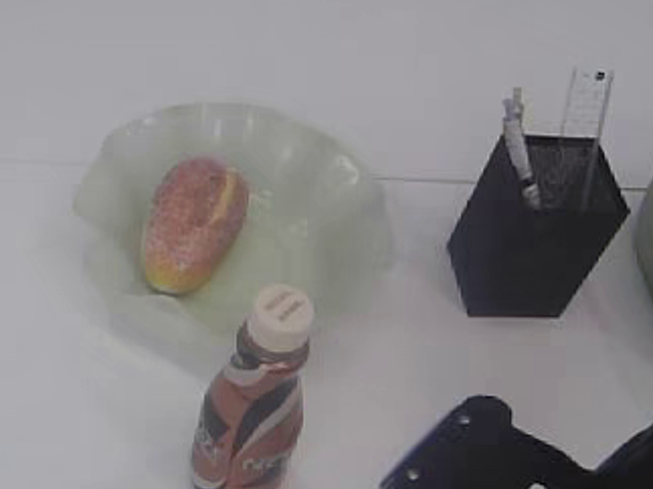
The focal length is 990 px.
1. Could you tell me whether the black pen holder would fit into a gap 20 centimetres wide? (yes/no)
yes
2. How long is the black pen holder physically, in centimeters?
roughly 13.1 centimetres
